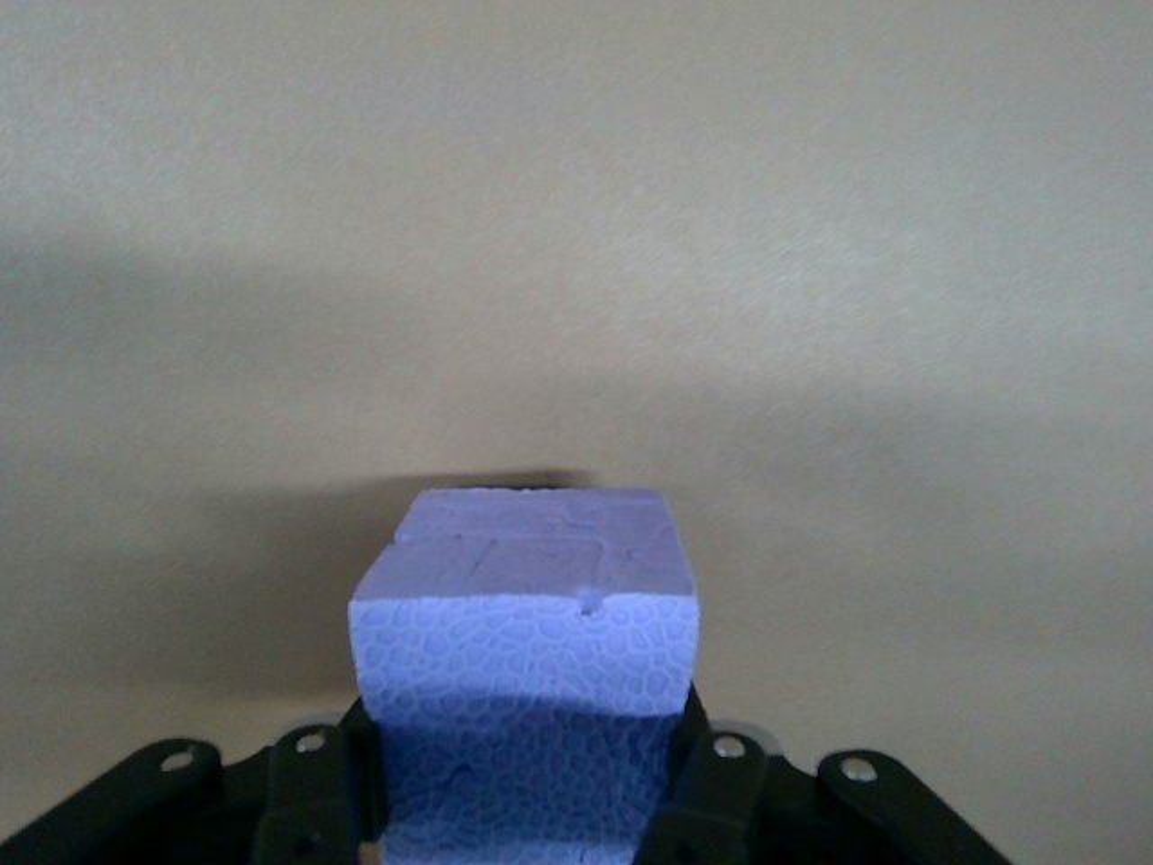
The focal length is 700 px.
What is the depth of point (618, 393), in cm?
19.2
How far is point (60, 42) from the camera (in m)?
0.152
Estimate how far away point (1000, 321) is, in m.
0.210
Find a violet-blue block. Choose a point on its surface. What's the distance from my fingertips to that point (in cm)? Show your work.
Where the fingertips would meet: pixel (538, 704), depth ≈ 16.4 cm
Violet-blue block: pixel (526, 620), depth ≈ 11.7 cm
Forward = object depth − fingertip depth = 11.7 − 16.4 = -4.7 cm
Right of the fingertips ≈ 0.1 cm
Down from the fingertips ≈ -3.2 cm
Total distance = √(forward² + right² + down²) = √((-4.7)² + 0.1² + (-3.2)²) = 5.7 cm
